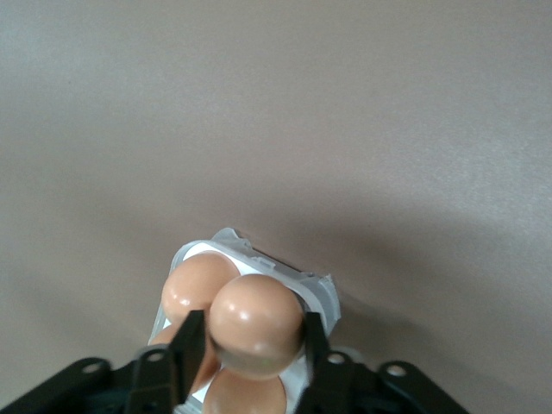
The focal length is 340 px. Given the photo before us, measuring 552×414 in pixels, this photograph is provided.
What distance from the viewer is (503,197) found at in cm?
16.5

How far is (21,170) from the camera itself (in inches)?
12.92

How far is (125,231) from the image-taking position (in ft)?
0.887

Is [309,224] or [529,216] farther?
[309,224]

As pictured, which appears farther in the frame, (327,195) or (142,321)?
(142,321)

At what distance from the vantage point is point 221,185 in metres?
0.233

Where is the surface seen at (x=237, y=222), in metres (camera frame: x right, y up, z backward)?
(-0.028, -0.009, -0.227)

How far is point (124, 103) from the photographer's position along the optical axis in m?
0.270

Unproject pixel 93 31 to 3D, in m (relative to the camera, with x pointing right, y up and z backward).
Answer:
(-0.159, 0.152, -0.284)

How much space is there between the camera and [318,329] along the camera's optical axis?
139 millimetres

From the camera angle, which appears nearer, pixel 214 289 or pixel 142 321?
pixel 214 289

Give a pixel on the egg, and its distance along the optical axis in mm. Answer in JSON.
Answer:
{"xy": [256, 324], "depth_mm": 130}

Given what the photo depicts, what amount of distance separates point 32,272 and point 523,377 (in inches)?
15.49

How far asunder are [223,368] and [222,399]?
1.5 cm

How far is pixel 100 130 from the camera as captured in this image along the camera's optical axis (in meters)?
0.281

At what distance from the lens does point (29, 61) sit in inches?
12.64

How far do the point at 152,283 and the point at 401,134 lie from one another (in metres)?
0.208

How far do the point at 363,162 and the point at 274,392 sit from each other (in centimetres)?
13.1
